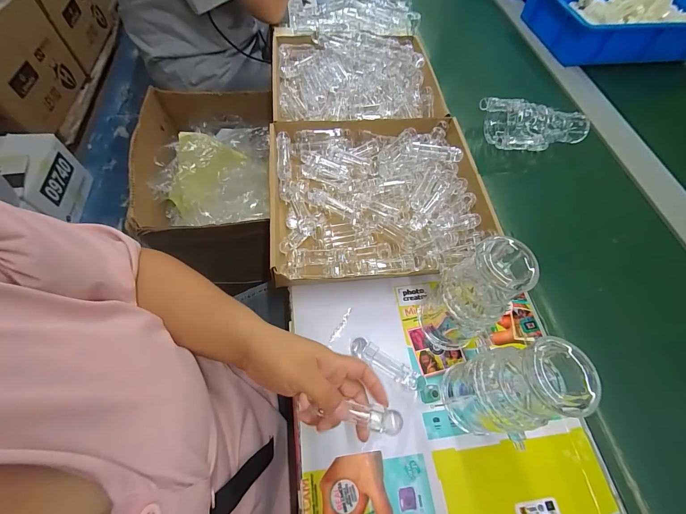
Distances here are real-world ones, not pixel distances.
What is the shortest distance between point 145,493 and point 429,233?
399 millimetres

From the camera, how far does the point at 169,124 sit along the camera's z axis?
0.817 meters

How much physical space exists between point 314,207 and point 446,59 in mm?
1088

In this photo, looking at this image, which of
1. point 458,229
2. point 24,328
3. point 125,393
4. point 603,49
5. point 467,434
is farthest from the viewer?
point 603,49

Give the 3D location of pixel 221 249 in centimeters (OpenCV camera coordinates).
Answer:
(-24.3, -1.5, 62.5)

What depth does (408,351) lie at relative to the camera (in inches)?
15.84

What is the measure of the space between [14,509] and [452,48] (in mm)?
1493

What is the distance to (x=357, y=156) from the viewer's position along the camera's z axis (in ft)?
1.682

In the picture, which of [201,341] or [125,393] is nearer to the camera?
[125,393]

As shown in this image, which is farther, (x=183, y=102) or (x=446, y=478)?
(x=183, y=102)

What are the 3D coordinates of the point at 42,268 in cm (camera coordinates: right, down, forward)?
(-19.4, 0.8, 20.3)

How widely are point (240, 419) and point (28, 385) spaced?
24.2 cm

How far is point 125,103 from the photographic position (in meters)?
1.750

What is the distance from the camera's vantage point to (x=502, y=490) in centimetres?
33.3

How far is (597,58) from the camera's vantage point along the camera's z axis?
75.9 centimetres

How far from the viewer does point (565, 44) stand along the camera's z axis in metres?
0.758

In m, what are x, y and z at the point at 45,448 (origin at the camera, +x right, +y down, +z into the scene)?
(-0.165, 0.107, 0.174)

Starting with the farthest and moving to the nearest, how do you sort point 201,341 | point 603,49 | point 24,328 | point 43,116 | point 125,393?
point 43,116 → point 603,49 → point 201,341 → point 125,393 → point 24,328

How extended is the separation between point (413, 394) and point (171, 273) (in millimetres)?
314

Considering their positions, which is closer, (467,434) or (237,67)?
(467,434)

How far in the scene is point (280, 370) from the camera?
26.7cm

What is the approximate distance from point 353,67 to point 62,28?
5.832 ft

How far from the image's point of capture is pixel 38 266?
20.1 centimetres
